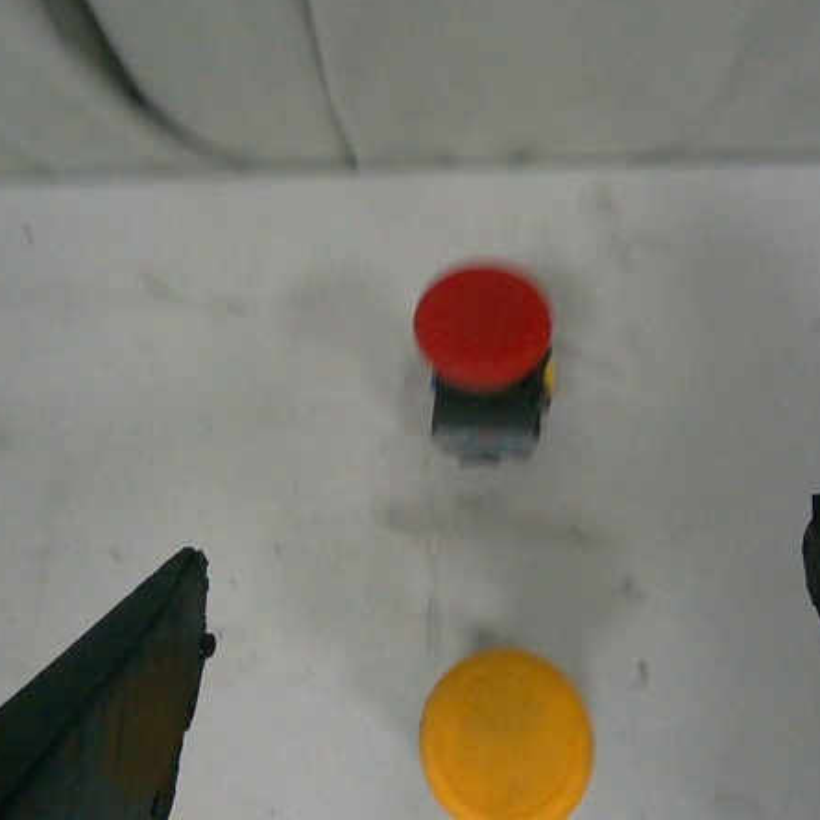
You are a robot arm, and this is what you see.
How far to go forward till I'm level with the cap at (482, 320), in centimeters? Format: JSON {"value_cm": 10.8}
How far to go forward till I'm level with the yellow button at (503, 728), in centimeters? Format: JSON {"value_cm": 2.5}
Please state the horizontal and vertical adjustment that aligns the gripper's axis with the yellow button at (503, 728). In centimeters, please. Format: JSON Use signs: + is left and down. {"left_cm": -1.0, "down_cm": 7.4}
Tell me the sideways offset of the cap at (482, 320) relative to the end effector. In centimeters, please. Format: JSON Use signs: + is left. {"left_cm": -0.9}
